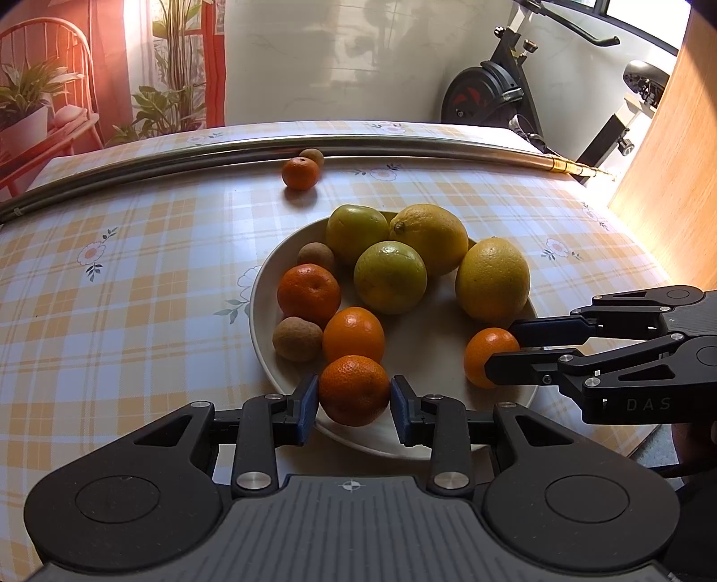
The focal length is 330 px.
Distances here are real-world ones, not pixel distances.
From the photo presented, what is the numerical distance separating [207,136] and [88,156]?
0.673ft

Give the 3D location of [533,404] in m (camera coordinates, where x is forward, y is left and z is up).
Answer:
(0.198, -0.124, -0.070)

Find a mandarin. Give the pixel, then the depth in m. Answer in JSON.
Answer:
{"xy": [354, 390], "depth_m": 0.139}

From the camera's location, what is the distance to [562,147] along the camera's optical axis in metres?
1.040

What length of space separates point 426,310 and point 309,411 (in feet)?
0.461

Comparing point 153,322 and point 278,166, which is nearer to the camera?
point 153,322

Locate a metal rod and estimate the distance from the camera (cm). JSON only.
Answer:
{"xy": [403, 150], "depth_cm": 38.6}

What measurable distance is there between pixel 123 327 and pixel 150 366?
1.70 inches

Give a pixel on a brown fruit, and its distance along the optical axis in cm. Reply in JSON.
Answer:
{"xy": [313, 157], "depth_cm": 33.4}

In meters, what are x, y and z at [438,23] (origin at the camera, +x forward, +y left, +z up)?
(1.060, -0.382, 1.241)

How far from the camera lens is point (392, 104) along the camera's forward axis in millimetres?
1373

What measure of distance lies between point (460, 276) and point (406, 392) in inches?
4.70

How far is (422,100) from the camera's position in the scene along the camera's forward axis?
1.378 m

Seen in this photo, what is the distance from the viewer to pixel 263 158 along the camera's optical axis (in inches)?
13.51

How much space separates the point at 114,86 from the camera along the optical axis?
57.5 cm

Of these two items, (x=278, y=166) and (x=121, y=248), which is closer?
(x=121, y=248)

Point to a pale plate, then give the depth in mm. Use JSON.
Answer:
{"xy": [262, 314], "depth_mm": 194}

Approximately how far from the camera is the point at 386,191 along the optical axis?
342mm

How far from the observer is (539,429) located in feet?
0.253

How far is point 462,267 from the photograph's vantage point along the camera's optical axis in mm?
218

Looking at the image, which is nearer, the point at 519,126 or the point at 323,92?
the point at 519,126
